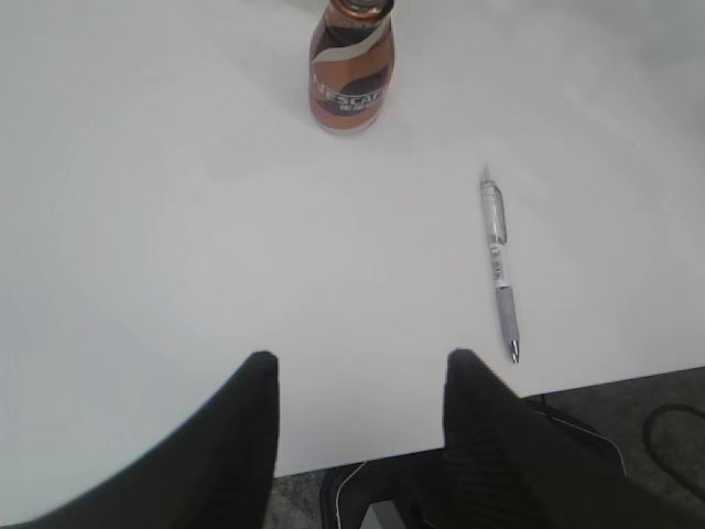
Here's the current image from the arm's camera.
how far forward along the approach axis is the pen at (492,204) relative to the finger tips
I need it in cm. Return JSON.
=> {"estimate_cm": 30.1}
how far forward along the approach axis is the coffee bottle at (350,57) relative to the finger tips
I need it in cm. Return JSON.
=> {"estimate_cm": 24.6}
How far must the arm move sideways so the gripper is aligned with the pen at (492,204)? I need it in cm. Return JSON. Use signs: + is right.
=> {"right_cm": 10.3}
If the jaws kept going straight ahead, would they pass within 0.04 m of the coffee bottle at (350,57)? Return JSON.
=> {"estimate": false}
